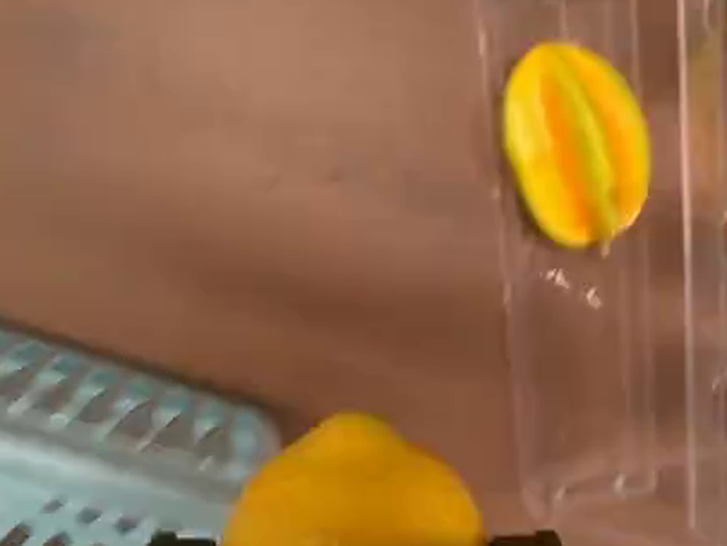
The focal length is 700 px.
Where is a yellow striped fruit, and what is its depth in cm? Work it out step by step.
Pixel: (576, 141)
Edges: (540, 44), (613, 238)
Apparent size = sqrt((613 - 540)^2 + (238 - 44)^2) = 207 px
True size ≈ 10.2 cm
Distance from the camera = focal length * true size / apparent size = 700 * 10.2 / 207 = 34.5 cm
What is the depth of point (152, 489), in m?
0.223
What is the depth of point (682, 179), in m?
0.410
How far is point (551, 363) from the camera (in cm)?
42.7
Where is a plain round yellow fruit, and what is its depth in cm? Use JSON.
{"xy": [353, 527], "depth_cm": 12.7}
